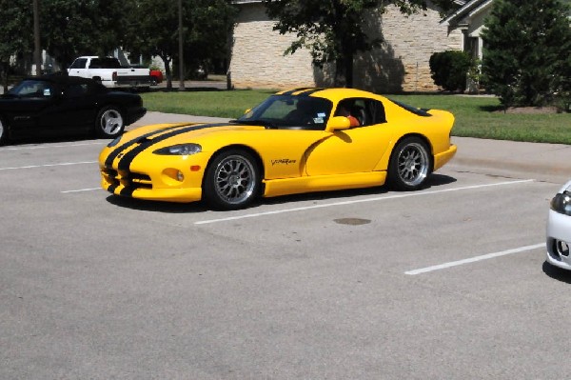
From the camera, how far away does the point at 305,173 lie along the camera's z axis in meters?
10.3

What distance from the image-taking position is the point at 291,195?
10.9 m

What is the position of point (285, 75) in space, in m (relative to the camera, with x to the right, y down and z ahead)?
(-0.02, -5.60, 43.16)

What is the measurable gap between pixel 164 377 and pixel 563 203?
3.51 metres

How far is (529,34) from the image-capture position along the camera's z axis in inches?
904

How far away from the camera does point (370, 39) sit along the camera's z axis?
130 ft

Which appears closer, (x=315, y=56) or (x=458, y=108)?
(x=458, y=108)

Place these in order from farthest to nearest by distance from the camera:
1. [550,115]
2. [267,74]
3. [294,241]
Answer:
[267,74], [550,115], [294,241]

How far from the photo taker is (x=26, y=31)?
43750 mm

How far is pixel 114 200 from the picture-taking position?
10.4m

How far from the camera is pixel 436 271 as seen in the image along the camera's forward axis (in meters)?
7.04

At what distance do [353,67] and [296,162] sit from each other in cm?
3132

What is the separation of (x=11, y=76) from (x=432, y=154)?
56141mm

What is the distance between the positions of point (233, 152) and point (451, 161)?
5.50 m

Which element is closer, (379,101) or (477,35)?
(379,101)

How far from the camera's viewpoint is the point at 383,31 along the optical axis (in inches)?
1564

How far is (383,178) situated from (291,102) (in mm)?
1478

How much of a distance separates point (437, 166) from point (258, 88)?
3312cm

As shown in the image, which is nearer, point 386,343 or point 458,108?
point 386,343

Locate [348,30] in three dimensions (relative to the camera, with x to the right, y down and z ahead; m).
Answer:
(2.53, -6.38, 35.12)

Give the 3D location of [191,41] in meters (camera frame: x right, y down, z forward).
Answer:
(-4.53, -7.17, 42.47)

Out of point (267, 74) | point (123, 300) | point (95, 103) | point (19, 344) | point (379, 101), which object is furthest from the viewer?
point (267, 74)

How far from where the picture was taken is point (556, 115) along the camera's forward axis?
22375mm
